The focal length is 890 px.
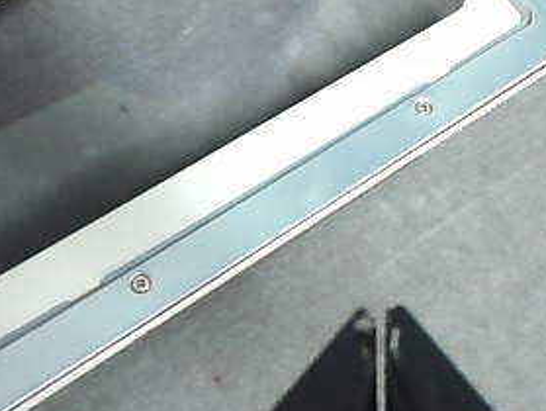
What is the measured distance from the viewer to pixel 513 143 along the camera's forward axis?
37.8cm

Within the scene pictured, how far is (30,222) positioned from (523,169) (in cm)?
19.9

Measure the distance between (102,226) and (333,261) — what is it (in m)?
0.09

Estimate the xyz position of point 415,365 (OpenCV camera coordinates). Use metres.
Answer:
(0.016, 0.018, 0.101)

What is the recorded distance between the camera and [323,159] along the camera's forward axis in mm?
320

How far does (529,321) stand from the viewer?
35.4cm

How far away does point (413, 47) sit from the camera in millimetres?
341

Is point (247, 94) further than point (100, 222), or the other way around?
point (247, 94)

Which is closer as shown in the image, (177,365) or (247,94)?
(177,365)

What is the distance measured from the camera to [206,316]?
0.34 m

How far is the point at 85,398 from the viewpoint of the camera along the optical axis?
32.6cm

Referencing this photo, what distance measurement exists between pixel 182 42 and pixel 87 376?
137 mm

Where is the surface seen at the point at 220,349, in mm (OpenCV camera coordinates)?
(-19, 52, 336)

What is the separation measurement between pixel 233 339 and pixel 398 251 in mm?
73

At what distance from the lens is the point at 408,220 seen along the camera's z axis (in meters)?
0.36

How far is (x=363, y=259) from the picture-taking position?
354 millimetres

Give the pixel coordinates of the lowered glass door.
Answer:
(163, 143)

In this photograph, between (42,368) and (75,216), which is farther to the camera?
(75,216)
